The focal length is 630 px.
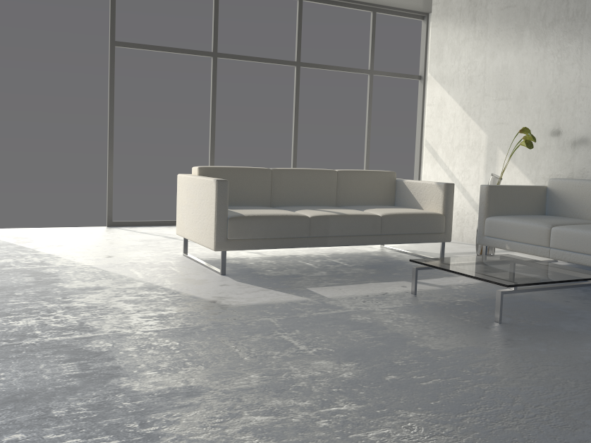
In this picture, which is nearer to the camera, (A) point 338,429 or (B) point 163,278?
(A) point 338,429

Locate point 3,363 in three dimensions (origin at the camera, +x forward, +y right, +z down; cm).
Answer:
(216, -101, 49)

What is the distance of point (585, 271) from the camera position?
3.40m

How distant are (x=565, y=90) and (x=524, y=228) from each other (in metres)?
1.39

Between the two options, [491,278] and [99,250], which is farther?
[99,250]

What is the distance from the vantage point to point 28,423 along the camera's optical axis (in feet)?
5.62

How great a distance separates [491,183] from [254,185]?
6.23ft

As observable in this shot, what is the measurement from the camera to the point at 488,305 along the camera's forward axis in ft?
11.0

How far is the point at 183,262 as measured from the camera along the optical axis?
427cm

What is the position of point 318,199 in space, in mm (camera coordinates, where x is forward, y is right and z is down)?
(4799, 175, -171)

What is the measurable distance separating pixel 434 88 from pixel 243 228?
127 inches

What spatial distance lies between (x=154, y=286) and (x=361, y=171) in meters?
2.13

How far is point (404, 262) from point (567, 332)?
1.80 meters

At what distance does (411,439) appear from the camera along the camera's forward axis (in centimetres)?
172

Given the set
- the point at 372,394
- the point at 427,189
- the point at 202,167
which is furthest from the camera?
the point at 427,189

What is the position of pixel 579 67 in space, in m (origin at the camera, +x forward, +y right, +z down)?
(4.77, 2.17, -1.18)

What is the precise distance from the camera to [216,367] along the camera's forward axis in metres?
2.22

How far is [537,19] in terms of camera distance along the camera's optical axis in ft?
16.7

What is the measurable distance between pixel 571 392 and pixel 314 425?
935mm

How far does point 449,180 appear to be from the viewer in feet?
19.9

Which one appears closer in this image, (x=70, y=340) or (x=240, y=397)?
(x=240, y=397)

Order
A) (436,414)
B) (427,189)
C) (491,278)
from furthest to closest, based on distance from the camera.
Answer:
1. (427,189)
2. (491,278)
3. (436,414)

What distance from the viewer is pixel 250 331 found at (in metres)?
2.67
